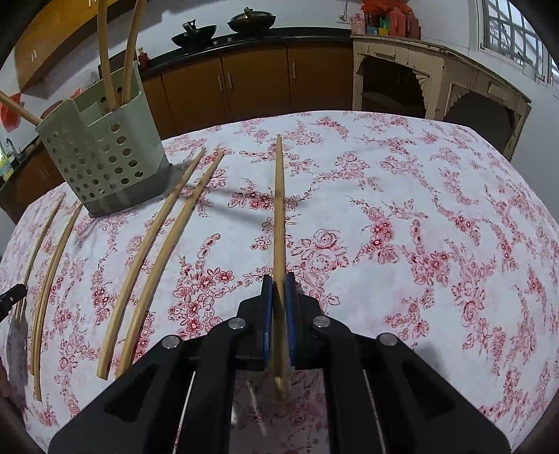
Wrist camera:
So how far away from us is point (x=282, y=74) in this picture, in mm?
1032 millimetres
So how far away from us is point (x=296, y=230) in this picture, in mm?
157 millimetres
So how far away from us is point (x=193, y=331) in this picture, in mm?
112 millimetres
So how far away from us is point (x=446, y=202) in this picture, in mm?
165 millimetres
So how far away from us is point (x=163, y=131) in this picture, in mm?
1177 millimetres
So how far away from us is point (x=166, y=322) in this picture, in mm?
116 millimetres
